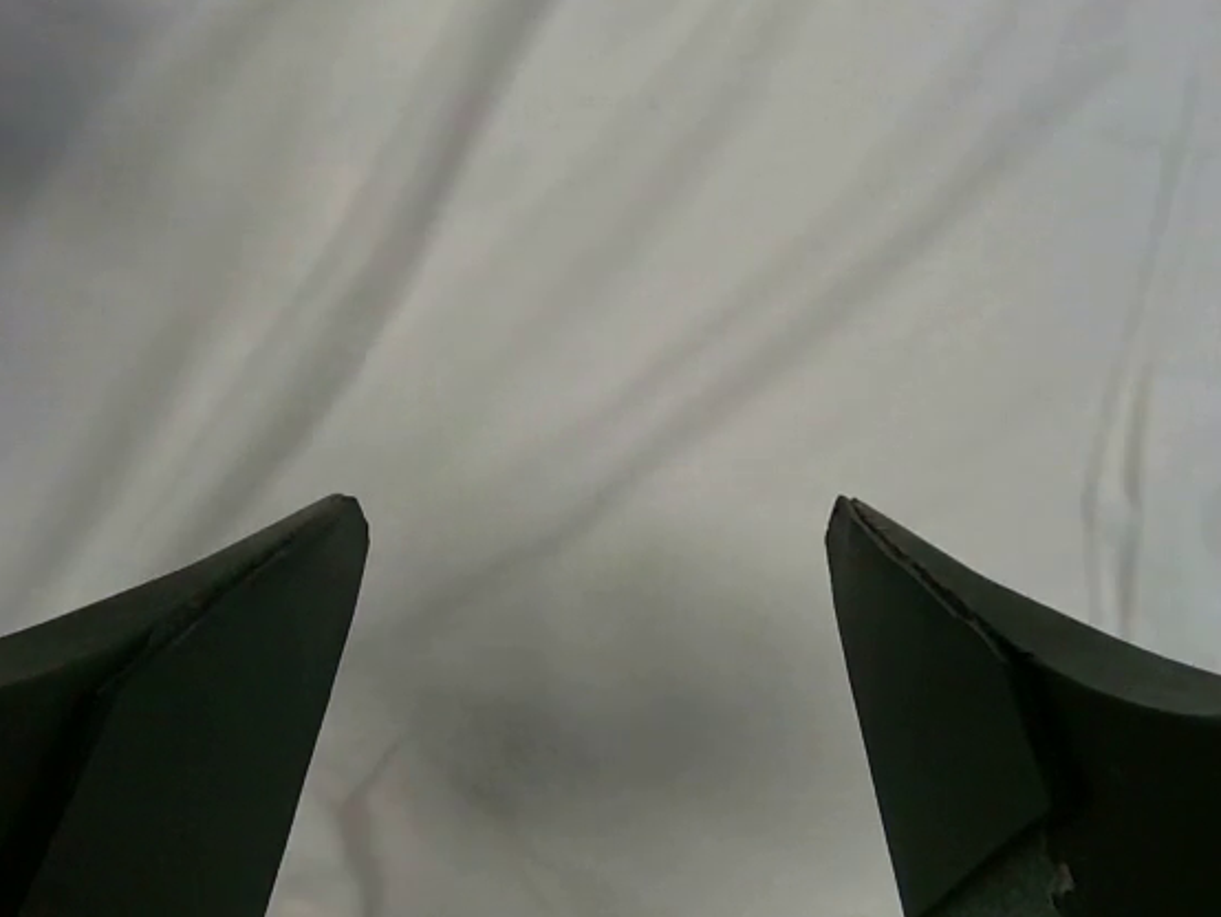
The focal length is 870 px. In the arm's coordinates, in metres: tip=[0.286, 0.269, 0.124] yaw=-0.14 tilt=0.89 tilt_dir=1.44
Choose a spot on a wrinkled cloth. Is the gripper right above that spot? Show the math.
Wrinkled cloth: pixel (593, 225)
Where the gripper would land: (615, 482)
Offset right in the image ~ -0.007 m
Offset up in the image ~ 0.078 m
Image right, in the arm's axes = (cos(yaw), sin(yaw)) = (cos(-0.14), sin(-0.14)) = (0.990, -0.140)
Image up, in the arm's axes = (-sin(yaw), cos(yaw)) = (0.140, 0.990)
Move = offset right * image right + offset up * image up = -0.007 * (0.990, -0.140) + 0.078 * (0.140, 0.990) = (0.004, 0.078) m
New position = tip + move = (0.286, 0.269) + (0.004, 0.078) = (0.290, 0.347) m
Distance to move = sqrt(0.004**2 + 0.078**2) = 0.078 m
Lined up (within 0.02 m)? 0.078 >= 0.02, so no
